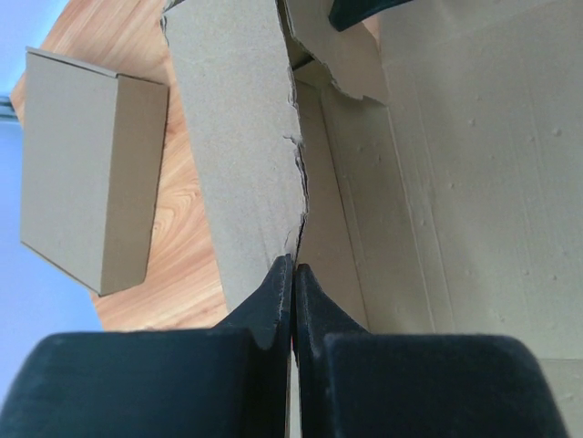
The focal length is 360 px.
Quick sanity check: the surface at (235, 220) more than 77 mm out from the camera? Yes or no?
=> yes
Guess how far the surface at (441, 236) is from the lens. [millimeters] Answer in a sentence.
=> It's about 284 mm away.
Depth estimate for the surface at (134, 232), please. [millimeters] Tell me briefly.
=> About 437 mm from the camera.
Is the surface at (354, 113) less than 140 mm from the camera? Yes or no?
=> no
What is the range offset of the surface at (112, 194) behind the surface at (363, 264) in millimeters? Tell me briefly.
=> Just about 77 mm.
